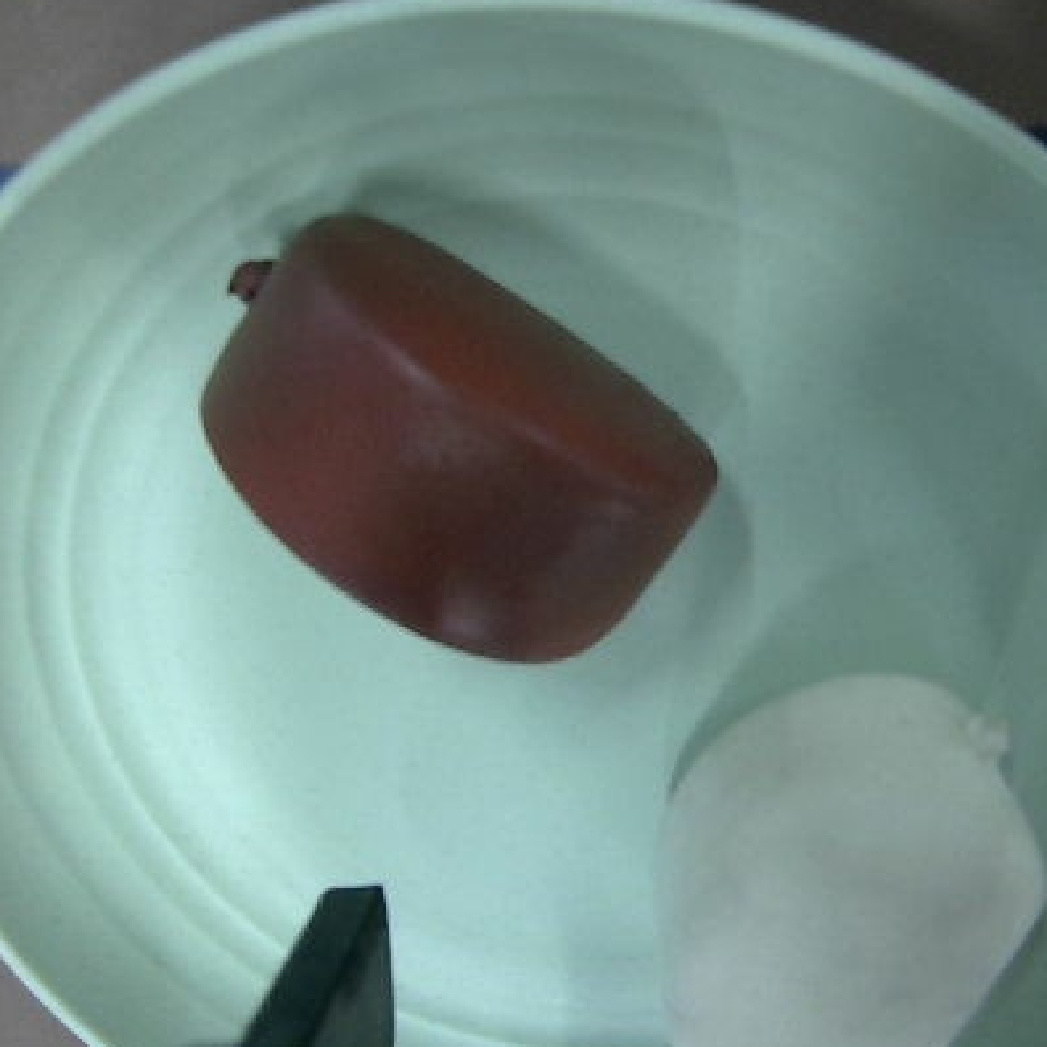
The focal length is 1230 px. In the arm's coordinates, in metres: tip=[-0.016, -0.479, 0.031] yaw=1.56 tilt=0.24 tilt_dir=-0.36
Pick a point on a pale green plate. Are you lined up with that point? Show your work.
Pale green plate: at (1008, 482)
Spot straight below the gripper: (755, 915)
Gap right in the picture ≈ 0.033 m
Gap up in the picture ≈ 0.049 m
Picture right, in the arm's axes = (cos(yaw), sin(yaw)) = (cos(1.56), sin(1.56)) = (0.011, 1.000)
Picture up, in the arm's axes = (-sin(yaw), cos(yaw)) = (-1.000, 0.011)
Move = gap right * picture right + gap up * picture up = 0.033 * (0.011, 1.000) + 0.049 * (-1.000, 0.011) = (-0.049, 0.034) m
Target = tip + move = (-0.016, -0.479) + (-0.049, 0.034) = (-0.065, -0.445) m
Length of the move = sqrt((-0.049)^2 + 0.034^2) = 0.060 m
Lined up (within 0.02 m)? 0.060 >= 0.02, so no
